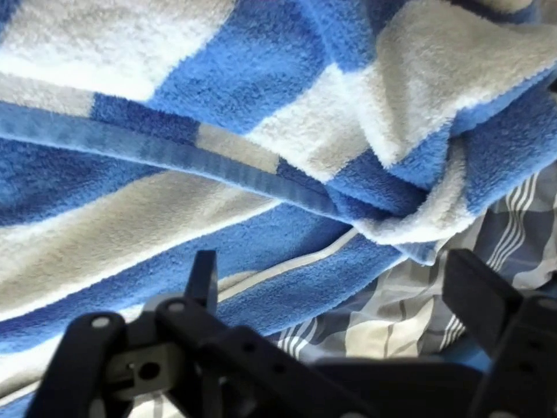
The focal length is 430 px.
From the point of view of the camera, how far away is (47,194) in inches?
8.77

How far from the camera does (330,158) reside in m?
0.295

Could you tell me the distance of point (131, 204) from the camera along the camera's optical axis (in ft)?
0.867

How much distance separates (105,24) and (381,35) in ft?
0.502

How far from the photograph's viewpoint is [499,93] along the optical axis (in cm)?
24.0

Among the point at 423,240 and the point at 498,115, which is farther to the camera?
the point at 423,240

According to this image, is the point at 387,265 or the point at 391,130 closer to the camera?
the point at 391,130

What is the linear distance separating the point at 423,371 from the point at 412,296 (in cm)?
43.8

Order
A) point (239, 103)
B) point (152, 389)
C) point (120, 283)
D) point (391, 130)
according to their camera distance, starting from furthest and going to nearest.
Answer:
1. point (120, 283)
2. point (391, 130)
3. point (239, 103)
4. point (152, 389)

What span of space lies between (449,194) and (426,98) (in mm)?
62

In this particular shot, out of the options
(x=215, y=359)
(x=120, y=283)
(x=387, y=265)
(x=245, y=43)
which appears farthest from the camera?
(x=387, y=265)

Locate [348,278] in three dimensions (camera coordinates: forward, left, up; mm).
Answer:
(397, -64, -65)

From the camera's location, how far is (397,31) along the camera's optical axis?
248 millimetres

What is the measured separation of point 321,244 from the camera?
0.376 meters

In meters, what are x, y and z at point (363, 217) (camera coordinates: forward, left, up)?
(0.322, -0.063, -0.006)

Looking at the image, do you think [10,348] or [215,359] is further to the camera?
[10,348]

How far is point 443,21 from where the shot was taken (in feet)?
0.800

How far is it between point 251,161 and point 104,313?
0.634 ft

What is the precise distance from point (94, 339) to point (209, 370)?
0.095 ft

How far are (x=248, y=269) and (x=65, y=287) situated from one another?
15.0 cm

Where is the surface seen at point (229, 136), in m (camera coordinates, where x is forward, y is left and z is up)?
(0.274, 0.032, 0.047)

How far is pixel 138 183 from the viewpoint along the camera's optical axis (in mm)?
264

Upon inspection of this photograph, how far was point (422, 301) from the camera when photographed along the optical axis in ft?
1.765
